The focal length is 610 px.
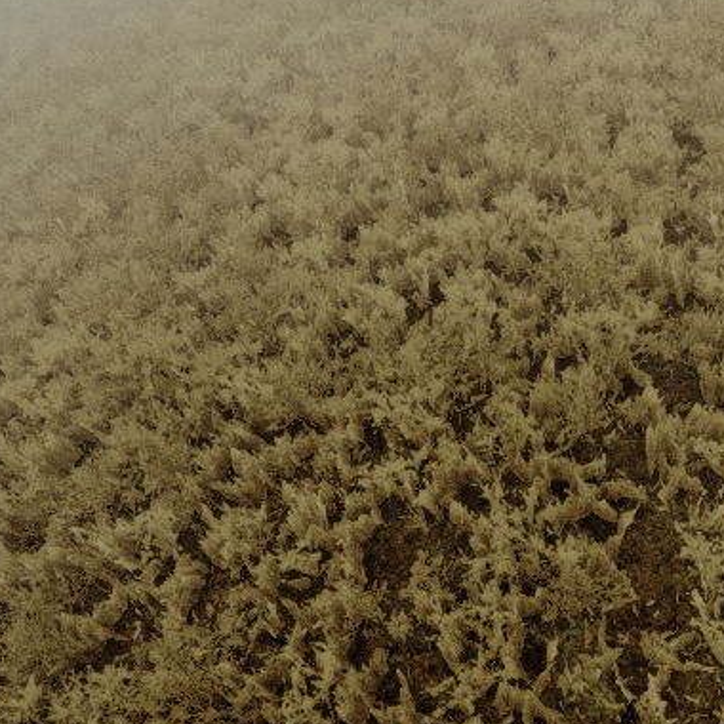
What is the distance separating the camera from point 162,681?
11.2 ft

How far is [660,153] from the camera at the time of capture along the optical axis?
5.31 m

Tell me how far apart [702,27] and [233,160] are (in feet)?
18.6

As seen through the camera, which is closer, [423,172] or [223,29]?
[423,172]

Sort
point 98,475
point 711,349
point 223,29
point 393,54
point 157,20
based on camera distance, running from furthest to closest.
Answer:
point 157,20 > point 223,29 > point 393,54 > point 98,475 > point 711,349

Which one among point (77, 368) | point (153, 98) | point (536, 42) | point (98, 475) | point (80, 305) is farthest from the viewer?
point (153, 98)

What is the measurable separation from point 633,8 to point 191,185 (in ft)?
19.4

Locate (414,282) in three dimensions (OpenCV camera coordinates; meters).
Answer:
(0.50, -0.75, 5.58)

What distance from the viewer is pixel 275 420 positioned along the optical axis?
5.05 meters

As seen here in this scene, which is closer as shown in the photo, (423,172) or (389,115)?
(423,172)

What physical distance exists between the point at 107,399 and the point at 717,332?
16.0 ft

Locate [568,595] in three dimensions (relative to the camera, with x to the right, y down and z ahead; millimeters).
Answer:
(1116, 1230, 3303)

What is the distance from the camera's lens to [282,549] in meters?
4.36

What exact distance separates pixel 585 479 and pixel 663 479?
0.47 m

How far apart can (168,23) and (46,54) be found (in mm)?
3308

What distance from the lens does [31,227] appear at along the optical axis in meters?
8.14

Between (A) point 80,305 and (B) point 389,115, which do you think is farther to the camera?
(B) point 389,115

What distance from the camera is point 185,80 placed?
9.82 meters

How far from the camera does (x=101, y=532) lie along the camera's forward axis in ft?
15.3

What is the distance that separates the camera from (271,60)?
30.1 feet

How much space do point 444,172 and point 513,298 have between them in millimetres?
2026

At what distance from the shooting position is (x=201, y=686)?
3.62 m

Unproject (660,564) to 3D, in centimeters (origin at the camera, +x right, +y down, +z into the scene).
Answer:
(171, 114, 347)
